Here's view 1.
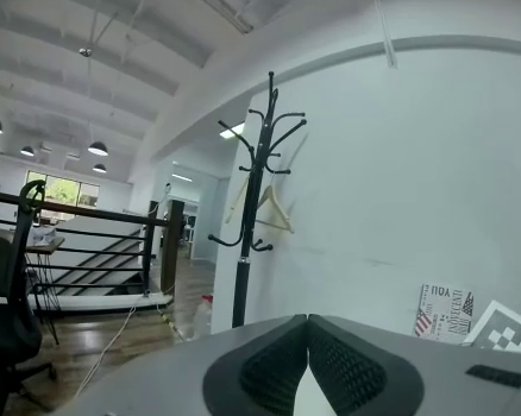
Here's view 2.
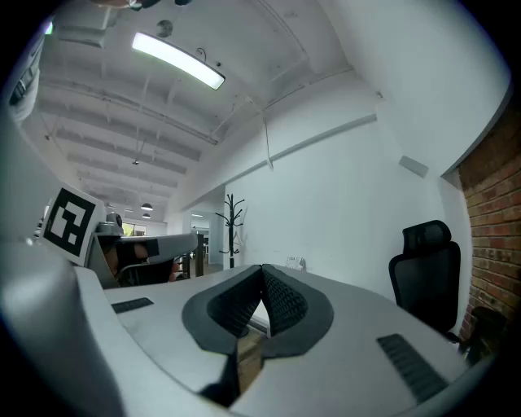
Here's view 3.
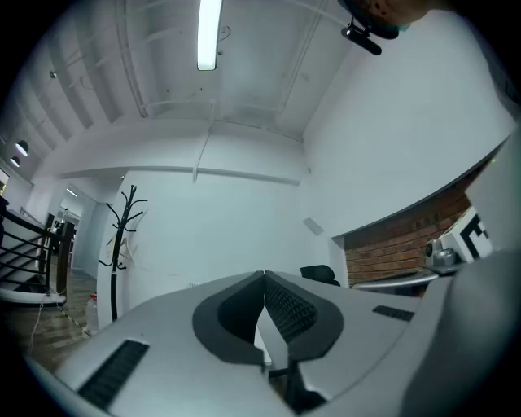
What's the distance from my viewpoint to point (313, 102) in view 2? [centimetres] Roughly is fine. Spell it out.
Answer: One hundred sixteen centimetres
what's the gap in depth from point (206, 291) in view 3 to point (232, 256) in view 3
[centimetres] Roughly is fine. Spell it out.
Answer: Ninety-seven centimetres
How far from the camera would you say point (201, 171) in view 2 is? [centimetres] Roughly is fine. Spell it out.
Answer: Three hundred thirty-six centimetres
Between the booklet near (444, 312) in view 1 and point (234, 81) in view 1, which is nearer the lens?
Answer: The booklet near (444, 312) in view 1
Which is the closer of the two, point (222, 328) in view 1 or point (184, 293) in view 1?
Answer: Point (222, 328) in view 1
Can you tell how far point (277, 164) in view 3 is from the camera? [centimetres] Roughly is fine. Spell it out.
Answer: One hundred fifty centimetres
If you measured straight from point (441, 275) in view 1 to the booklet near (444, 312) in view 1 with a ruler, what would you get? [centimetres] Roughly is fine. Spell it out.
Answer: Thirteen centimetres
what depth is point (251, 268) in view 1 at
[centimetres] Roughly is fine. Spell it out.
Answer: Ninety-eight centimetres
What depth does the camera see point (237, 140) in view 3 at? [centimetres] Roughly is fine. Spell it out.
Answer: One hundred fifty-seven centimetres
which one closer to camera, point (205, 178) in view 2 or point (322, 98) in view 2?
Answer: Point (322, 98) in view 2
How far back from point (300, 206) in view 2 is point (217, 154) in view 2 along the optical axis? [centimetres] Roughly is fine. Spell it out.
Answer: One hundred fifty-seven centimetres
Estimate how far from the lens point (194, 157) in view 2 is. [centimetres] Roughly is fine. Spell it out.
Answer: Three hundred sixty-five centimetres
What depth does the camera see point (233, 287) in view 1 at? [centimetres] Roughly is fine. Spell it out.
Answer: One hundred eight centimetres
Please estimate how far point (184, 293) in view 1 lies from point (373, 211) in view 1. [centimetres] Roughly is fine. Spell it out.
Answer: Two hundred eighty-three centimetres
